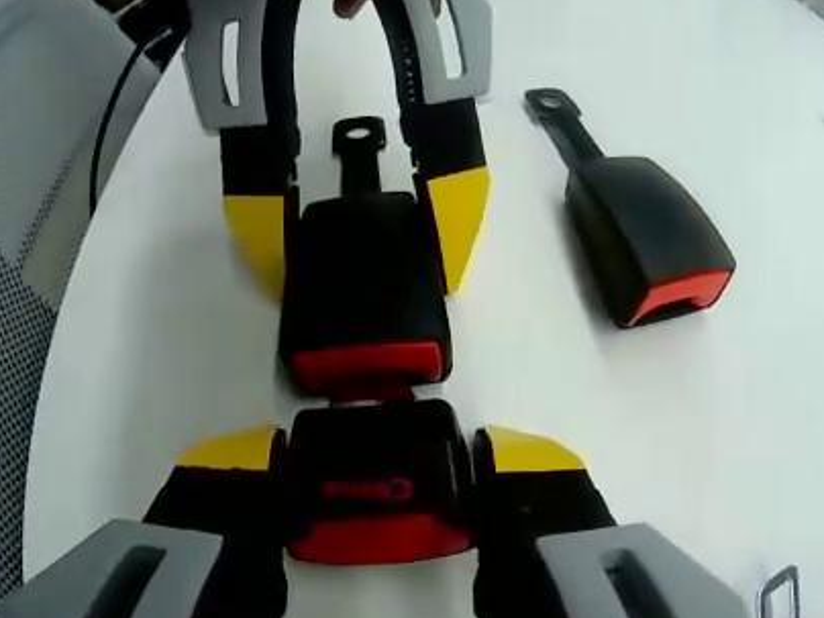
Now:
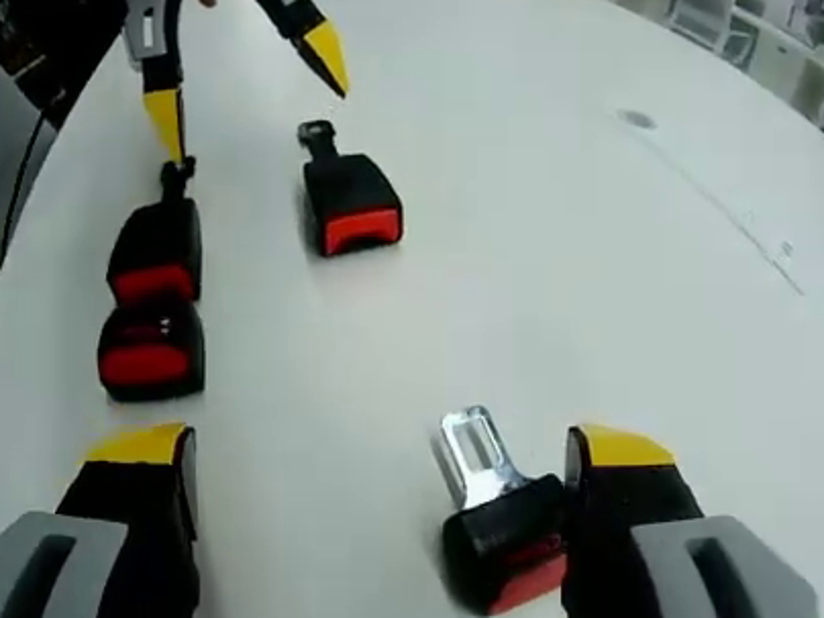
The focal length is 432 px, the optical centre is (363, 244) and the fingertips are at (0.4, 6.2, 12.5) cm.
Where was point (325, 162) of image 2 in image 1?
[591, 162]
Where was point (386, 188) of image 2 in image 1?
[717, 238]
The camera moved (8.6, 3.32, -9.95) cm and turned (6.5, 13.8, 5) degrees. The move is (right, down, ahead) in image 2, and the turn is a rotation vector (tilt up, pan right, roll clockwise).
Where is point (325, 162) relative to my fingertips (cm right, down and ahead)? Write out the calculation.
In image 1: (591, 162)
Lens distortion: too large to triangulate
Depth ≈ 27.3 cm
Right of the camera = (x − centre x) × depth / focal length = (325 − 363) × 27.3 / 432 = -2.4 cm
Down from the camera = (y − centre y) × depth / focal length = (162 − 244) × 27.3 / 432 = -5.2 cm
Offset = (right, down, depth) − fingertips = (-2.4, -5.2, 27.3) − (0.4, 6.2, 12.5) = (-2.8, -11.4, 14.8) cm
Between the fingers? no
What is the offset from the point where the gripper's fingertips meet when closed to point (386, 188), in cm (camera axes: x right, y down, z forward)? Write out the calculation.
In image 1: (717, 238)
Lens distortion: too large to triangulate
Depth ≈ 24.9 cm
Right of the camera = (x − centre x) × depth / focal length = (386 − 363) × 24.9 / 432 = 1.3 cm
Down from the camera = (y − centre y) × depth / focal length = (188 − 244) × 24.9 / 432 = -3.2 cm
Offset = (right, down, depth) − fingertips = (1.3, -3.2, 24.9) − (0.4, 6.2, 12.5) = (0.9, -9.4, 12.4) cm
Between the fingers? no
